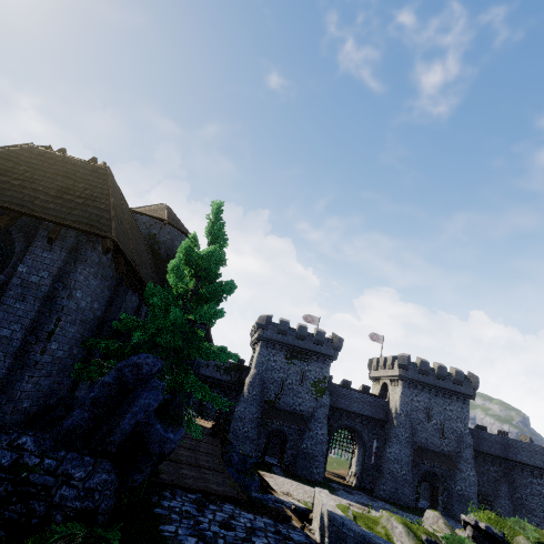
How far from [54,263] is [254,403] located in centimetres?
3874

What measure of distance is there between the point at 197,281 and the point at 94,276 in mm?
3810

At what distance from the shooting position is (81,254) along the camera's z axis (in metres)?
10.3

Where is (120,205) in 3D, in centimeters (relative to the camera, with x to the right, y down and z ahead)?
(-579, -255, 1340)

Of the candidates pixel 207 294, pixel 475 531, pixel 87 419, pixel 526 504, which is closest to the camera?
pixel 87 419

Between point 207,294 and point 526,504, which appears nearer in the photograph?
point 207,294

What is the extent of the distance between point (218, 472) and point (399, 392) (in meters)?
41.4

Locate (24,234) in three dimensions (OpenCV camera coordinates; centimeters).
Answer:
(-723, -112, 1034)

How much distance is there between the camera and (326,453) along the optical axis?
4805 centimetres

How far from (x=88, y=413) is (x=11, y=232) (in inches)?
222

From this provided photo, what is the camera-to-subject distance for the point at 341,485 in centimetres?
4521

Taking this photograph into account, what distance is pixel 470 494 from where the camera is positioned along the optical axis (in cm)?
4533

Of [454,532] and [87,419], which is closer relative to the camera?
[87,419]

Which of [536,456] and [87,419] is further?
[536,456]

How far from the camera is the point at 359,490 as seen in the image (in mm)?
47183

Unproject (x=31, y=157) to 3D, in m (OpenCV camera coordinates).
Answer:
(-8.38, -4.03, 12.12)

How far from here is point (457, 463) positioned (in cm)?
4678

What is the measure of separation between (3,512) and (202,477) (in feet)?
18.4

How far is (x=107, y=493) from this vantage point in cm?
857

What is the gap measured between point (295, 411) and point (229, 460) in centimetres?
3137

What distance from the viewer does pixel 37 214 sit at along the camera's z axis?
992cm

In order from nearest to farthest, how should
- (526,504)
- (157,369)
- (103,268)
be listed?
(157,369)
(103,268)
(526,504)

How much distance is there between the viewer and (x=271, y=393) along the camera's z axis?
46143 mm
